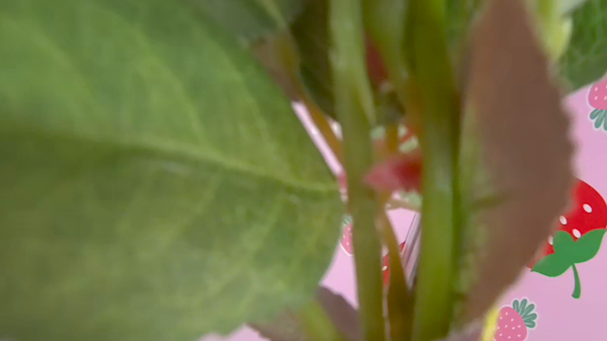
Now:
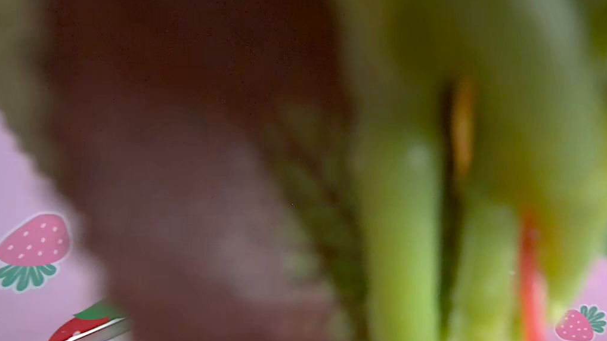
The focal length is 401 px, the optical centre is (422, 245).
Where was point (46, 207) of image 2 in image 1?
hidden
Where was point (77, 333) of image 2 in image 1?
out of view
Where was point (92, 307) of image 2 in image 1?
out of view
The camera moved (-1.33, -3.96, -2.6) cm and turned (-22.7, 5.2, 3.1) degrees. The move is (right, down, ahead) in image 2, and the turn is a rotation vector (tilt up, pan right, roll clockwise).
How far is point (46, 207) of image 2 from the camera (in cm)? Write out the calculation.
Match in image 1: hidden, so can't triangulate
Depth by eye: about 41.8 cm
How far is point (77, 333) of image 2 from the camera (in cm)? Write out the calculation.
Match in image 1: out of view, so can't triangulate
Depth by eye: about 52.3 cm
